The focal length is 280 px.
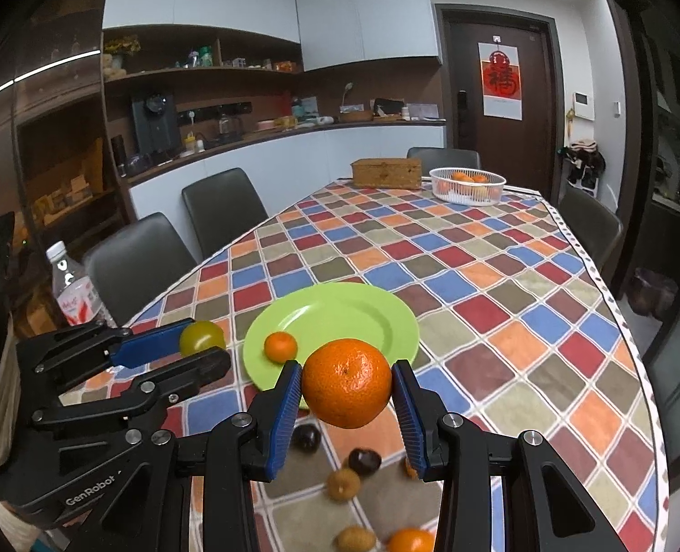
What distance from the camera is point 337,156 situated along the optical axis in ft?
6.660

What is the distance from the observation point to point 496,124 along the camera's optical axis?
177.6 centimetres

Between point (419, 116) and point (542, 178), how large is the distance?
1.165 m

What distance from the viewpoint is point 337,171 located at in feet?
6.877

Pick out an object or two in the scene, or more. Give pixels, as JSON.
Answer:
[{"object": "small mandarin", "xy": [411, 544]}, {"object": "plastic water bottle", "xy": [76, 292]}]

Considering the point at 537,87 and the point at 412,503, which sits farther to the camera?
the point at 537,87

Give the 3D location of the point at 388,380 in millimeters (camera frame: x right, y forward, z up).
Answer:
(21, 111, -44)

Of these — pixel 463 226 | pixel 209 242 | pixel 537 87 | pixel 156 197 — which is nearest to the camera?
pixel 463 226

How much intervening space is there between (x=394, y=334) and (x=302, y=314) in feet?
0.454

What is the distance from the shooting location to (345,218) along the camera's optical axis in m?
0.738

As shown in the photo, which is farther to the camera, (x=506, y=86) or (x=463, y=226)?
(x=506, y=86)

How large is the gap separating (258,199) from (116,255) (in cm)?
72.7

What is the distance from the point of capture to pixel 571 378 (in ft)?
0.768

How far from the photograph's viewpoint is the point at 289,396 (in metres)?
0.091

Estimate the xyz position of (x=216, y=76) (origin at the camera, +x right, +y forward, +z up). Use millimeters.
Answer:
(-775, 1302, 1265)

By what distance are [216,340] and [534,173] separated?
256.4 centimetres

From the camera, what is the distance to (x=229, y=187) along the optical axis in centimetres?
115.7

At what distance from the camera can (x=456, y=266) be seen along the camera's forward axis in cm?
47.5
